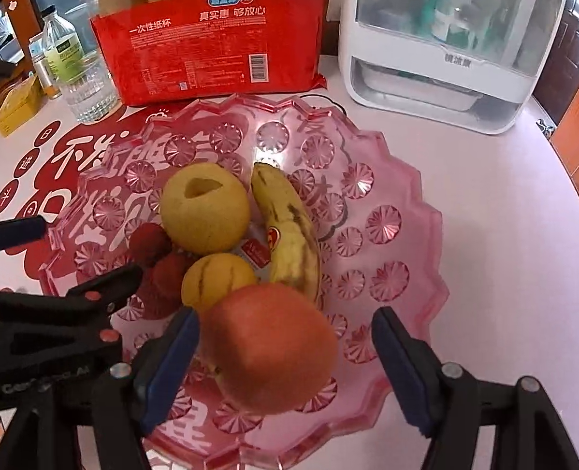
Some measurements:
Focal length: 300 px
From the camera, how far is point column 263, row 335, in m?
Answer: Somewhere near 0.120 m.
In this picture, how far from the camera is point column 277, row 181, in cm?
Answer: About 21.9 cm from the camera.
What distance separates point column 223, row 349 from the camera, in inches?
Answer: Depth: 4.8 in.
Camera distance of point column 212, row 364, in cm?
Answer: The depth is 12.5 cm.
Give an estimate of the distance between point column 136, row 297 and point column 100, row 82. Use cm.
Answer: Straight line: 34.6 cm.
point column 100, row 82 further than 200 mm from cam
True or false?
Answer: true
